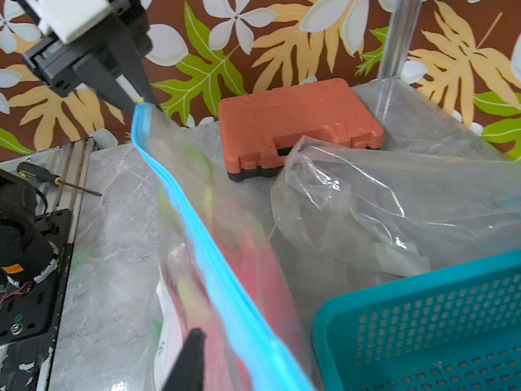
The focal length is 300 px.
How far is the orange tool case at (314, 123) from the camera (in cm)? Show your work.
True size ≈ 26.3 cm
Endpoints: (222, 142), (371, 113)
Size in pixels = sqrt((371 - 222)^2 + (142 - 113)^2) = 152 px
Distance = focal length * true size / size in pixels = 300 * 26.3 / 152 = 51.9 cm
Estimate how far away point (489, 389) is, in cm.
28.6
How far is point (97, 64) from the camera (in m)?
0.23
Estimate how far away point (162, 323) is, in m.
0.37
